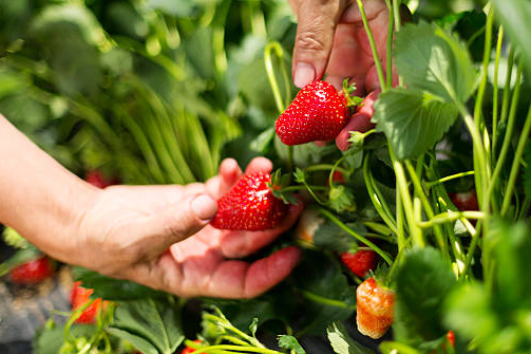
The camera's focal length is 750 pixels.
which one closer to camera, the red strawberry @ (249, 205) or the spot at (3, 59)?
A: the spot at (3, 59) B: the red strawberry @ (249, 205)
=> B
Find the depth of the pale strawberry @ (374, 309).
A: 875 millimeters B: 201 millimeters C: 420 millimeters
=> C
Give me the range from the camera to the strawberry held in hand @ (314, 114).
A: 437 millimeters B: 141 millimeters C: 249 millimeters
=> A
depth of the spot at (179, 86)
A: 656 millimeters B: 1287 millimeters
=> A
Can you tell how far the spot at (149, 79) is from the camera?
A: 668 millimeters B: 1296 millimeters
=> A
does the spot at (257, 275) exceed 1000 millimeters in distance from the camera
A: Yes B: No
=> B
